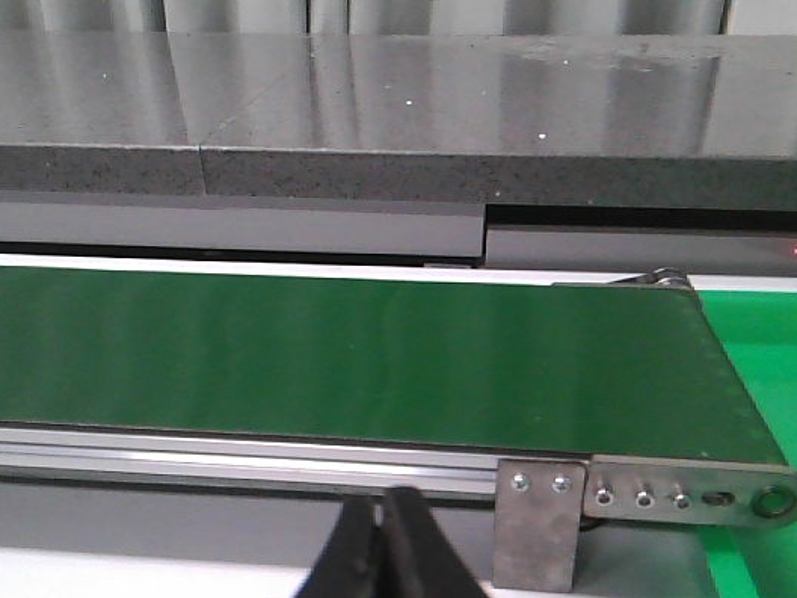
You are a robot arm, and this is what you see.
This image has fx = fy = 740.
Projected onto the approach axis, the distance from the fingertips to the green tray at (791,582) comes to 15.7 centimeters.
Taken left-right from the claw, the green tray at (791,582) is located 17.2 centimeters to the right.
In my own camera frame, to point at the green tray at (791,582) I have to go down.
